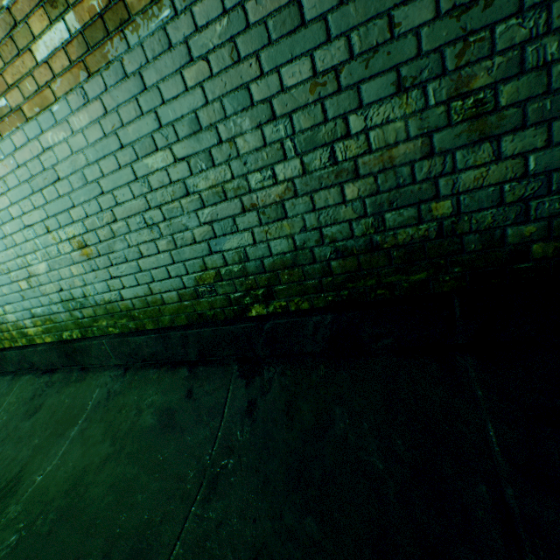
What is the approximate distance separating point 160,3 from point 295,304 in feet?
5.30

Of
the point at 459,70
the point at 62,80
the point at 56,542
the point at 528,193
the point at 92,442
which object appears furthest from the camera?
the point at 92,442

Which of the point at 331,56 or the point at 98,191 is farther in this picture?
the point at 98,191

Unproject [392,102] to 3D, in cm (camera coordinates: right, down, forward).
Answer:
(47, -74, 117)

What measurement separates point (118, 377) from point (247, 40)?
7.64 feet

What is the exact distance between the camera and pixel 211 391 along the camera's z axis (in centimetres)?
174

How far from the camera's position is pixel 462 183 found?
1202 mm

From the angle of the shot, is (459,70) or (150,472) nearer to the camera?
(459,70)

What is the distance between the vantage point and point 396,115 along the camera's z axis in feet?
3.87

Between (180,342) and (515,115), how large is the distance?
2.15 metres

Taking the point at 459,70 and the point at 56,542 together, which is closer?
the point at 459,70

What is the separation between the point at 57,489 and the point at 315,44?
2.72 m

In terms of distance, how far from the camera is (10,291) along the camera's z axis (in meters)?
2.65

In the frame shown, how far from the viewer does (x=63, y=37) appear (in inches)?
58.5

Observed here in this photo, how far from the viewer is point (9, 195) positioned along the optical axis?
212cm

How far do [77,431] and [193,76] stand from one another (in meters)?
2.39

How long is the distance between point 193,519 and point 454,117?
6.72 feet

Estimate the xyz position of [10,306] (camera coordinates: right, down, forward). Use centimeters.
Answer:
(-265, 26, 275)

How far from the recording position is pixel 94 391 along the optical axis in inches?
86.5

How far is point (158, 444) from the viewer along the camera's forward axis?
1650 millimetres

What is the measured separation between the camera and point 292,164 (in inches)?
54.8

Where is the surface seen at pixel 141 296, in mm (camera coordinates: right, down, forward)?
(-1043, 122, 2105)

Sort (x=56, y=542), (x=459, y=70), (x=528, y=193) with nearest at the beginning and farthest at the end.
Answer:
(x=459, y=70), (x=528, y=193), (x=56, y=542)
